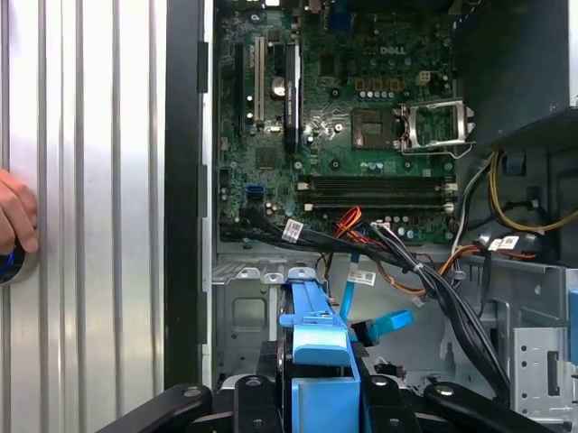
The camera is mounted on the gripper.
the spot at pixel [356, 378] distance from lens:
110mm
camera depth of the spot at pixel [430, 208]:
363mm
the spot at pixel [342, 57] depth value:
374mm
